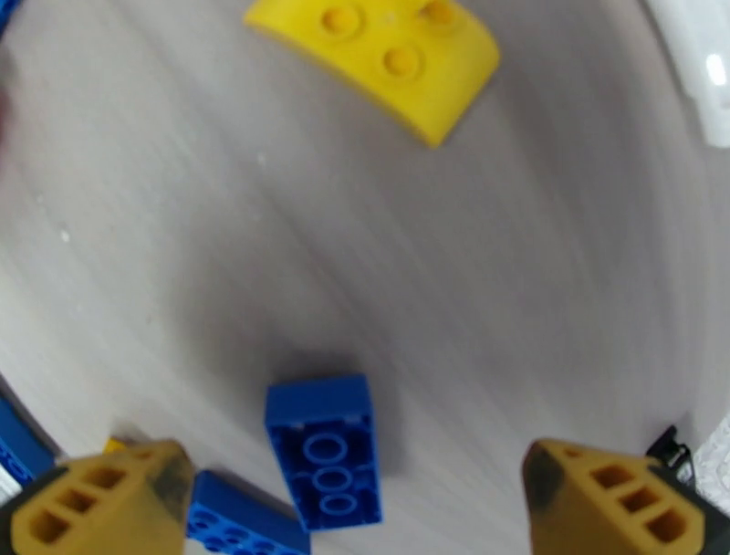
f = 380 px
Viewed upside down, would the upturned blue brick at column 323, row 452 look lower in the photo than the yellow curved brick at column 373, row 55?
no

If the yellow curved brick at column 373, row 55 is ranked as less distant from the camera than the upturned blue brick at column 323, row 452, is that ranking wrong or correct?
correct

